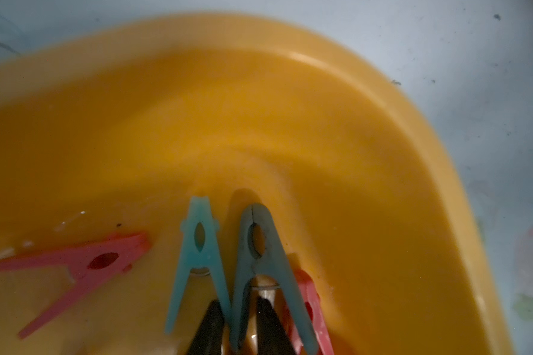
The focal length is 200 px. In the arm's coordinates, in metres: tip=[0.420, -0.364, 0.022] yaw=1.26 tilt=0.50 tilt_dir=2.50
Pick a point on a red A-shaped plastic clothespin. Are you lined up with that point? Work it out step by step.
Red A-shaped plastic clothespin: at (94, 262)
Going straight down, the gripper lands at: (239, 299)
Error right in the image ≈ -0.061 m
Error up in the image ≈ 0.022 m
Image right, in the arm's axes = (cos(yaw), sin(yaw)) = (cos(1.26), sin(1.26)) = (0.306, 0.952)
Image up, in the arm's axes = (-sin(yaw), cos(yaw)) = (-0.952, 0.306)
Move = error right · image right + error up · image up = -0.061 · (0.306, 0.952) + 0.022 · (-0.952, 0.306) = (-0.040, -0.051) m
New position = tip + move = (0.420, -0.364) + (-0.040, -0.051) = (0.380, -0.415) m
Distance to move = √((-0.040)² + (-0.051)²) = 0.065 m
Lined up (within 0.02 m)? 0.065 ≥ 0.02, so no
